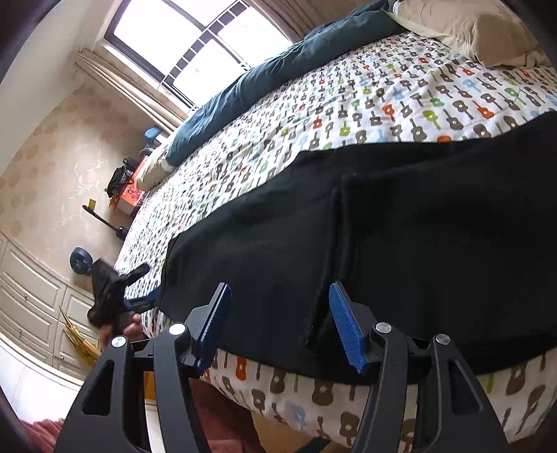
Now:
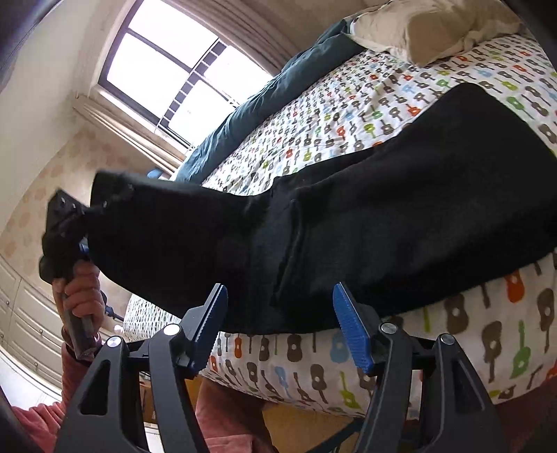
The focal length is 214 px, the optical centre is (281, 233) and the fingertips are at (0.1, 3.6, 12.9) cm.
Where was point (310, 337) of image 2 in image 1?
[347, 385]
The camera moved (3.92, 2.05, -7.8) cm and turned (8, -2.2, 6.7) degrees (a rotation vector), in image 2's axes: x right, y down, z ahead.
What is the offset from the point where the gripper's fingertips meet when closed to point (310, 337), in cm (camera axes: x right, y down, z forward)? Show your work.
In image 1: (347, 385)
Lens distortion: too large to triangulate
Depth: about 18.4 cm
Right of the camera: about 2.7 cm
Down from the camera: about 9.8 cm
From the fingertips = (right, down, depth) - fingertips = (2.7, 9.8, 18.4) - (0.1, 3.6, 12.9) = (2.6, 6.2, 5.5) cm
Would the fingertips close on that exact spot? no
